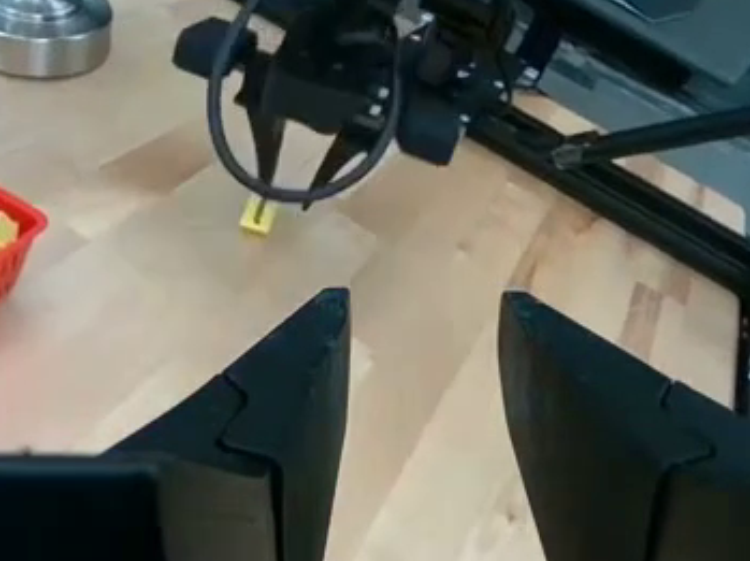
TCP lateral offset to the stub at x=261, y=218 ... 8.1 centimeters to the left.
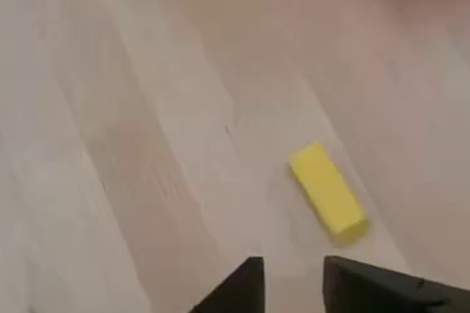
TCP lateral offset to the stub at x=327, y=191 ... 2.8 centimeters to the right.
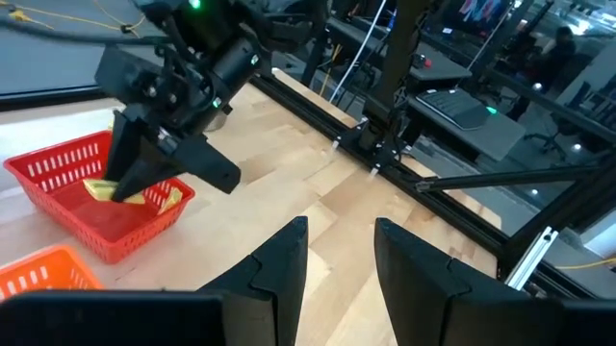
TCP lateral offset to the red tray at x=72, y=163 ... 30.1 centimeters to the left.
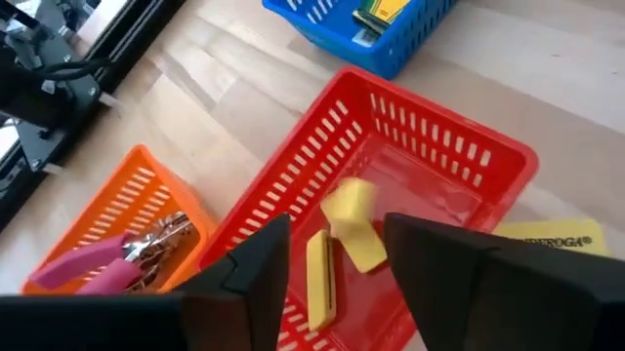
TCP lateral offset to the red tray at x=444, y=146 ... 6.4 centimeters to the right.
